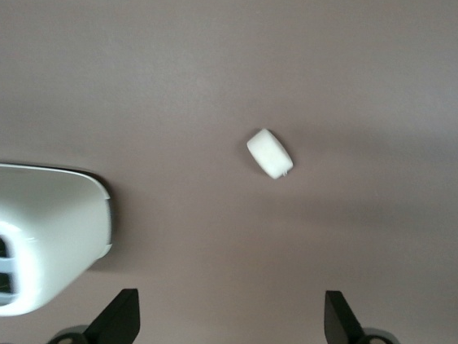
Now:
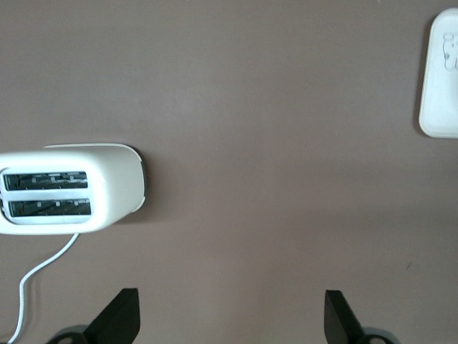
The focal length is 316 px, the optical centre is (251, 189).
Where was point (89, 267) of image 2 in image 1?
[33, 317]
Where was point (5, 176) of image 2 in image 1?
out of view
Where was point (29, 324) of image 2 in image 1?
out of view
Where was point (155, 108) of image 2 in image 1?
[134, 129]
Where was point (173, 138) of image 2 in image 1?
[155, 173]
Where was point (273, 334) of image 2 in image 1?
out of view
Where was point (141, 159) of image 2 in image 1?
[106, 195]
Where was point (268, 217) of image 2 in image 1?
[271, 286]
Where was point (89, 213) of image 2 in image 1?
[14, 289]
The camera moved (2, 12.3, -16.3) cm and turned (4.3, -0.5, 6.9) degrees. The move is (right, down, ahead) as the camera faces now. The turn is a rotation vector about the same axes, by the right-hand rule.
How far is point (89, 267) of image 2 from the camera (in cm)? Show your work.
Match in image 1: (33, 317)
Lens distortion: small
Corrected for the turn = (33, 317) rotated by (-4.3, 0.5, -6.9) degrees = (48, 371)
Shift in y = 371 − 267 = 104 px
Pixels from centre = 371 − 189 = 182 px
Depth = (focal length × move down − pixels from centre × move ahead) / shift = (316 × 12.3 − 182 × (-16.3)) / 104 = (3886.8 − (-2966.6)) / 104 = 6853.4 / 104 = 65.9 cm
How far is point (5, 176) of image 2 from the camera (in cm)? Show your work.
Match in image 1: out of view, so can't triangulate
Estimated depth ≈ 47.2 cm
